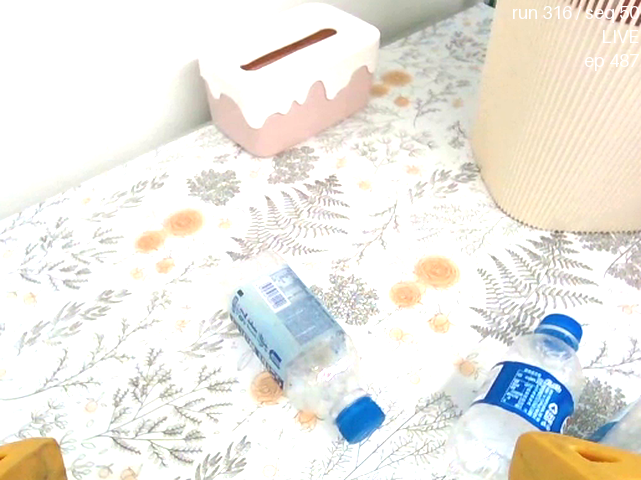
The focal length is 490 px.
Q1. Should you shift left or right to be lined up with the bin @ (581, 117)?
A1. right

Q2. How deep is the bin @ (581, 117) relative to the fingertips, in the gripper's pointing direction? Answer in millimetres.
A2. 327 mm

